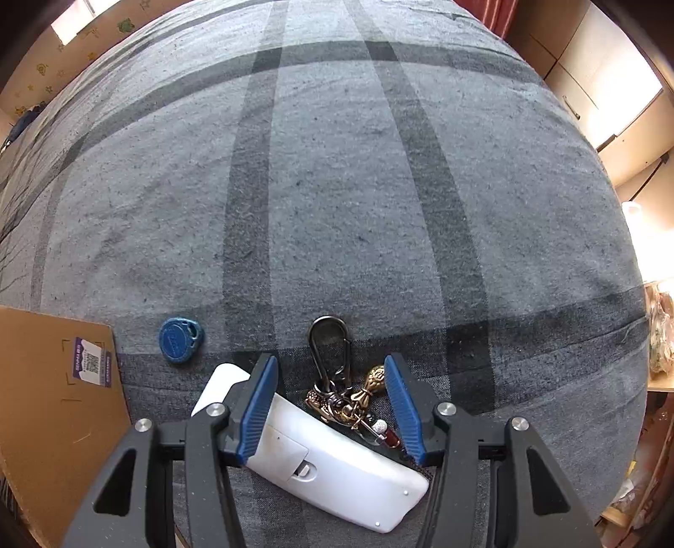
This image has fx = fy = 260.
Question: Out of the grey plaid bed at x=358, y=190 and the white remote at x=337, y=468, which is closer in?
a) the grey plaid bed
b) the white remote
Answer: b

Question: Out of the keychain at x=337, y=396 and the point at x=276, y=191, which is closer in?
a) the keychain at x=337, y=396
b) the point at x=276, y=191
Answer: a

Question: Out of the point at x=148, y=132 and the point at x=206, y=218, which is closer in?
a) the point at x=148, y=132
b) the point at x=206, y=218
Answer: b

Question: Out of the point at x=242, y=297 and the point at x=477, y=98, which is closer in?
a) the point at x=242, y=297
b) the point at x=477, y=98
Answer: a

Question: Please report the distance between the lens and the point at x=493, y=228.
a) 25.2 inches
b) 54.6 inches
c) 11.6 inches
d) 5.3 inches
Answer: d

Question: For this image, determine the depth of the point at x=412, y=131.
a) 6.0 inches
b) 3.3 inches
Answer: a

Question: how far between the keychain at x=337, y=396 and the point at x=242, y=297
a) 2.9 inches
b) 1.7 inches
Answer: a

